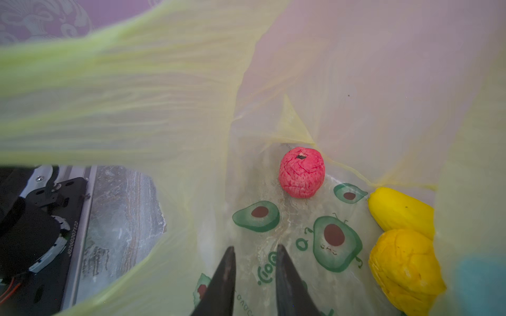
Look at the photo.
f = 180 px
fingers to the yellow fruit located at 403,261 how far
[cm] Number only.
15.9
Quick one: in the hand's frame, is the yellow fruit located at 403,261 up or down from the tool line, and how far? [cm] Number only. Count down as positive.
6.9
